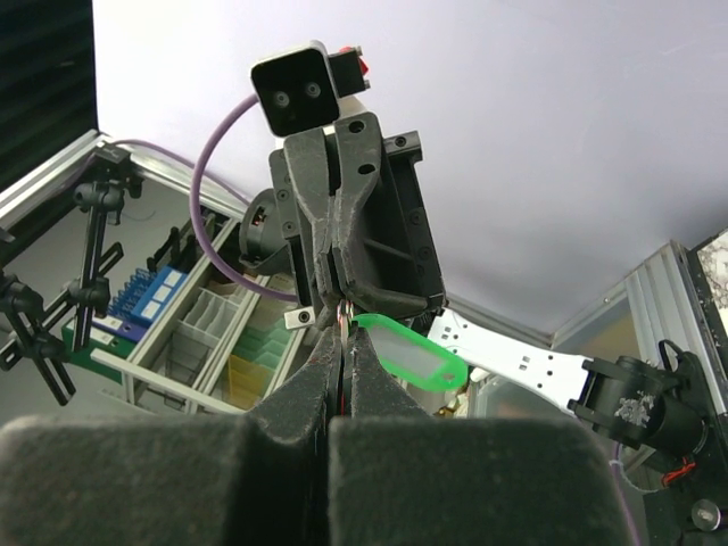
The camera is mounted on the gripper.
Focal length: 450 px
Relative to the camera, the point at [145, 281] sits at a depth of 232.7 centimeters.
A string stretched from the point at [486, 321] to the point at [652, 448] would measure 36.0 centimeters.
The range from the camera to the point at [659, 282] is 65.9 centimeters.
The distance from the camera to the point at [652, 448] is 53.7 centimeters.
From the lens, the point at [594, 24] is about 49.5 centimeters away.
